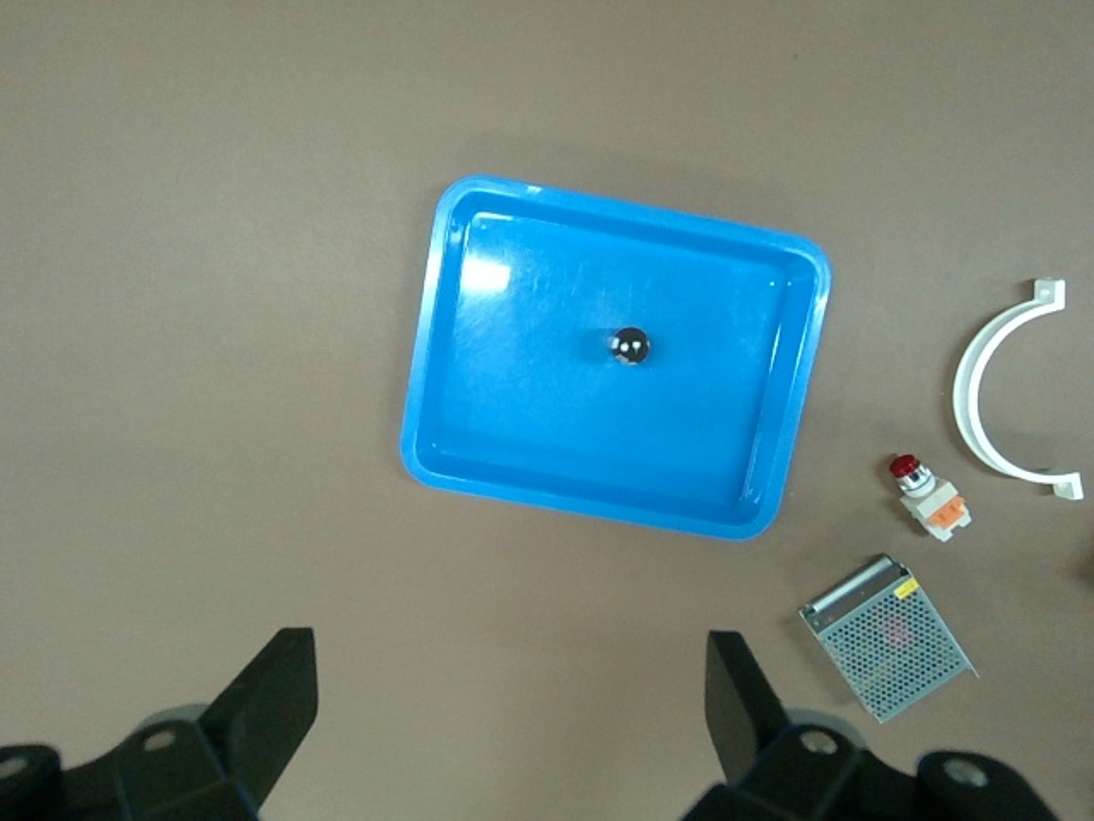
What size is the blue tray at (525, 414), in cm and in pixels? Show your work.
Actual size ≈ 33.1 cm
Opposite edges: (419, 324), (804, 393)
Apparent size = √((804 - 419)² + (393 - 324)²) = 391 px
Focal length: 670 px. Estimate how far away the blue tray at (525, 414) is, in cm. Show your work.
Distance from the camera = focal length × actual size / apparent size = 670 × 33.1 / 391 = 56.7 cm
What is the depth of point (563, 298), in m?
0.579
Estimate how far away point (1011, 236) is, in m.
0.579
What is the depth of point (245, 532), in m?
0.606
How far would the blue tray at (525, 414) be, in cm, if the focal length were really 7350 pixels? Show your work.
Distance from the camera = focal length × actual size / apparent size = 7350 × 33.1 / 391 = 622.2 cm
